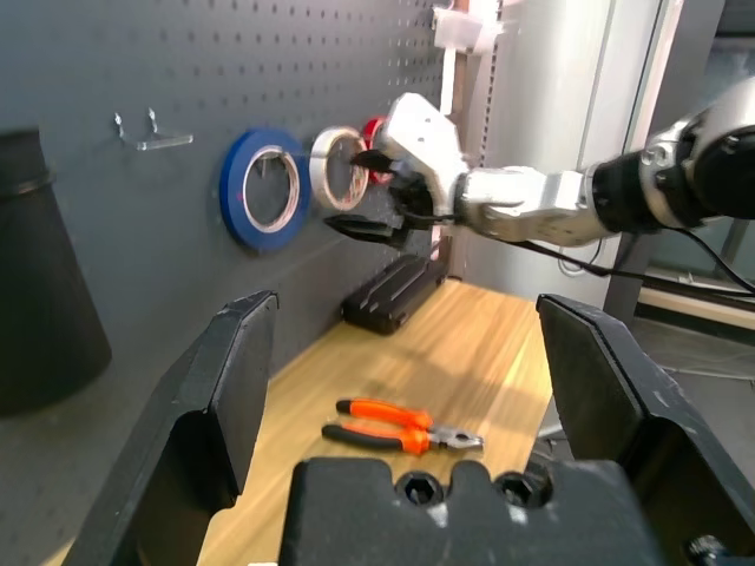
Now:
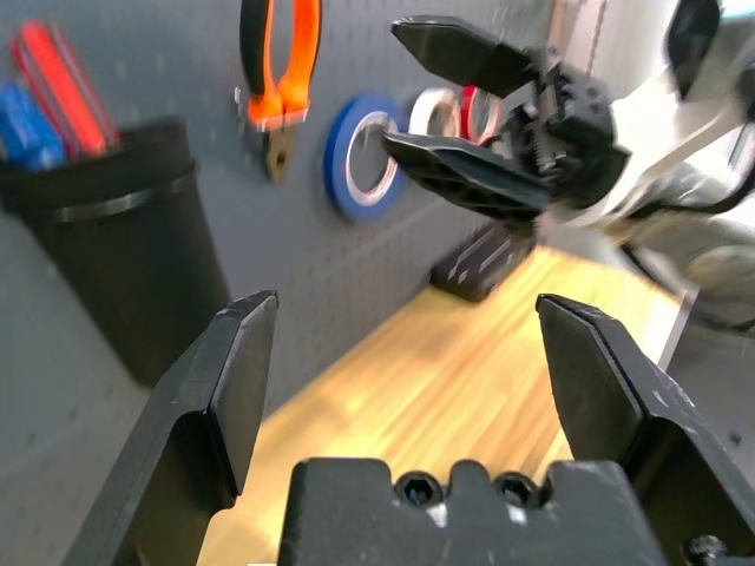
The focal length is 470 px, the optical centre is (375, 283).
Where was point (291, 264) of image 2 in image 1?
[188, 295]
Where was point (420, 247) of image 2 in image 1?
[329, 280]
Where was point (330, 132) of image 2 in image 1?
[224, 163]
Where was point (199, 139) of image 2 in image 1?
[76, 162]
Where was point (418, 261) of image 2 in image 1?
[327, 295]
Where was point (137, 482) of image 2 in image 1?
on the gripper
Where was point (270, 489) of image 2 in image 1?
hidden
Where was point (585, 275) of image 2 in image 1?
[491, 302]
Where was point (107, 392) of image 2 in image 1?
out of view
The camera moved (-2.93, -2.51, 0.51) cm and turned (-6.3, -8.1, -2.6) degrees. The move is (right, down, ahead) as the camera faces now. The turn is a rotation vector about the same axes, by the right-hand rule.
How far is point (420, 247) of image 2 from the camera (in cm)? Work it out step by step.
Same point in image 1: (329, 280)
Lens distortion: small
With the camera's turn undone = (329, 280) rotated by (6.3, 8.1, 2.6) degrees = (397, 228)
Disparity in x = 397 - 420 = -23 px
Pixels from centre = 397 - 375 = 22 px
Depth = (focal length * move right - pixels from centre * move ahead) / disparity = (470 * (-2.93) - 22 * 0.51) / (-23) = (-1377.1 - 11.22) / (-23) = -1388.32 / (-23) = 60.4 cm
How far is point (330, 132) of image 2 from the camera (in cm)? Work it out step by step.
Same point in image 1: (224, 163)
Lens distortion: small
With the camera's turn undone = (224, 163) rotated by (6.3, 8.1, 2.6) degrees = (297, 106)
Disparity in x = 297 - 330 = -33 px
Pixels from centre = 297 - 375 = -78 px
Depth = (focal length * move right - pixels from centre * move ahead) / disparity = (470 * (-2.93) - (-78) * 0.51) / (-33) = (-1377.1 - (-39.78)) / (-33) = -1337.32 / (-33) = 40.5 cm
